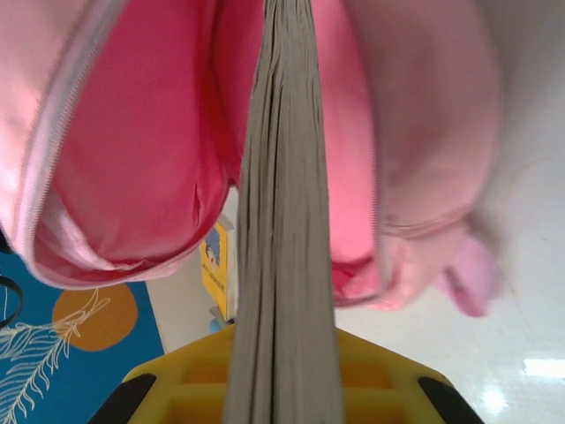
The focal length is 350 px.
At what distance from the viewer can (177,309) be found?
0.798m

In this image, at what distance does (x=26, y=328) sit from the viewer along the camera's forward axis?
668 mm

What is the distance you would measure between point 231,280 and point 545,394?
49.6cm

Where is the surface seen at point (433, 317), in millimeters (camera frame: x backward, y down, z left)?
(-285, 87, -127)

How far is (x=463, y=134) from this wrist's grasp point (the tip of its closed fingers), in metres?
0.180

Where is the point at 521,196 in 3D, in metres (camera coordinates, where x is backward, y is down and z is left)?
(-0.211, -0.010, -0.148)

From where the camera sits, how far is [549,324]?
21.2cm

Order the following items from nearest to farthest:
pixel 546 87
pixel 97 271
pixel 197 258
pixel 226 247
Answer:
pixel 546 87 → pixel 97 271 → pixel 226 247 → pixel 197 258

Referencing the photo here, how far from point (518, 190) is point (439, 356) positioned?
0.511 ft

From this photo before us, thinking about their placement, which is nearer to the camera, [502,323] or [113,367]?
[502,323]

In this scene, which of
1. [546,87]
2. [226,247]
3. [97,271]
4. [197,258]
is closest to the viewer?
[546,87]

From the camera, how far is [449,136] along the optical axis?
21.0 cm

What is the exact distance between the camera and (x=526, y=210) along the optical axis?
0.211m

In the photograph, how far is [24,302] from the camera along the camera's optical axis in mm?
680

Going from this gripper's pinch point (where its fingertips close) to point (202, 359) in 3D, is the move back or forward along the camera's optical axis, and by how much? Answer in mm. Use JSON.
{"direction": "back", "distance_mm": 24}

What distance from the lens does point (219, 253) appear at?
2.166ft

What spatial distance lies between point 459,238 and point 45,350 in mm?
766

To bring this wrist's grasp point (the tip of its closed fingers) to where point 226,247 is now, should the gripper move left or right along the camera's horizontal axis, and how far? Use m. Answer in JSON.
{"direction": "left", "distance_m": 0.099}

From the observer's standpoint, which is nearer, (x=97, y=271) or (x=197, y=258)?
(x=97, y=271)

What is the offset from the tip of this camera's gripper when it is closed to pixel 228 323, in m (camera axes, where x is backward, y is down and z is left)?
(-0.601, 0.190, 0.107)

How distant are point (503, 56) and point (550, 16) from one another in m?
0.026

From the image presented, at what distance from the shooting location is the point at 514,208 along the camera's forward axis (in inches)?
8.51

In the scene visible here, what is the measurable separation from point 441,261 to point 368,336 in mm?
147

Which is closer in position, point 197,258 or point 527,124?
point 527,124

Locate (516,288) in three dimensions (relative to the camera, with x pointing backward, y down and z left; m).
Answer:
(-0.225, 0.050, -0.155)

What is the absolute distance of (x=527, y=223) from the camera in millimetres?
212

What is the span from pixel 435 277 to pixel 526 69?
149 mm
